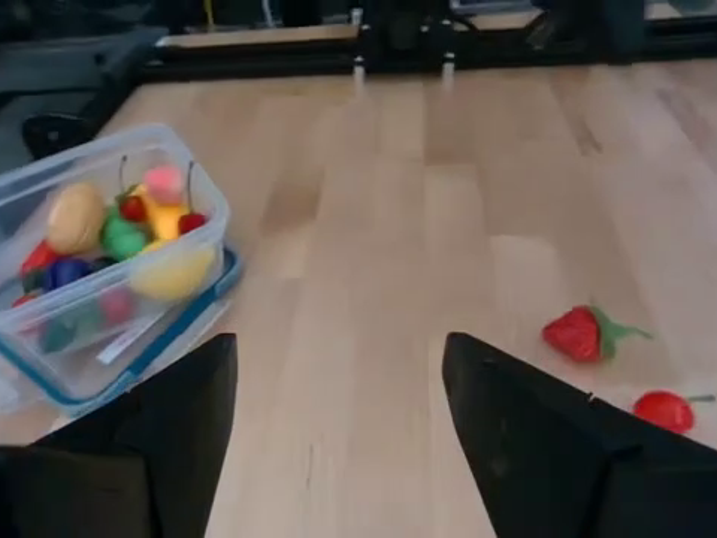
From the hand's current position, the strawberry at (581, 334) is to the right.
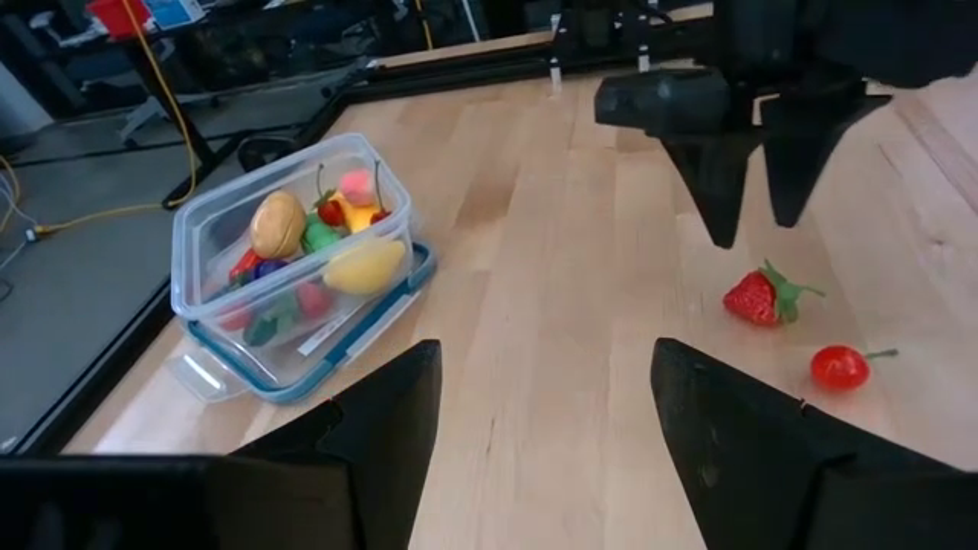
From the hand's current position, the strawberry at (761, 298) is to the right.
